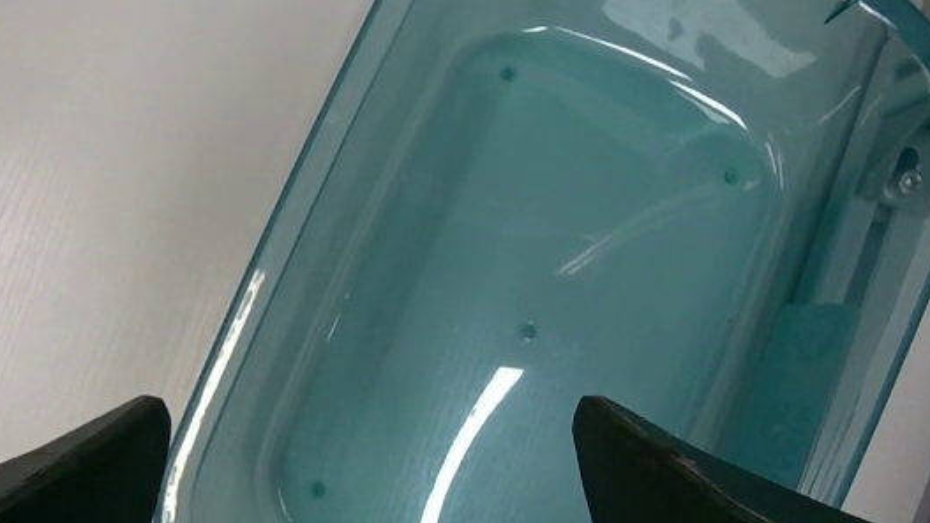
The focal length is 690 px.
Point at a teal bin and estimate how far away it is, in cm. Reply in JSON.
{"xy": [623, 159], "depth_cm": 35.9}
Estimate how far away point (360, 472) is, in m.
0.352
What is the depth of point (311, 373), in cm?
35.3
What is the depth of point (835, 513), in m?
0.087
